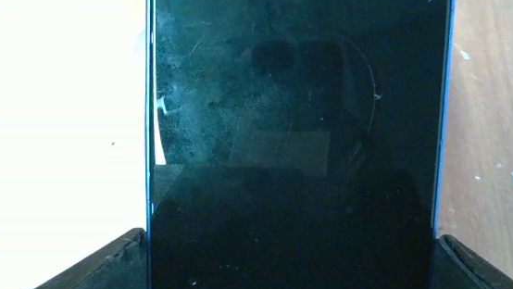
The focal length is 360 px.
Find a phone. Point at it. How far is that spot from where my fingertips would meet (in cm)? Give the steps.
Where the fingertips would meet: at (291, 245), depth ~ 9.6 cm
Phone: at (297, 50), depth ~ 8.2 cm
Ahead = object depth - fingertip depth = 8.2 - 9.6 = -1.4 cm
Right of the fingertips ~ 0.1 cm
Down from the fingertips ~ -4.9 cm
Distance = sqrt(ahead**2 + right**2 + down**2) = sqrt((-1.4)**2 + 0.1**2 + (-4.9)**2) = 5.1 cm
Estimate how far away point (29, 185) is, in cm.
15.2
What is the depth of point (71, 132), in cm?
15.4
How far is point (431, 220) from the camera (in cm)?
8.7
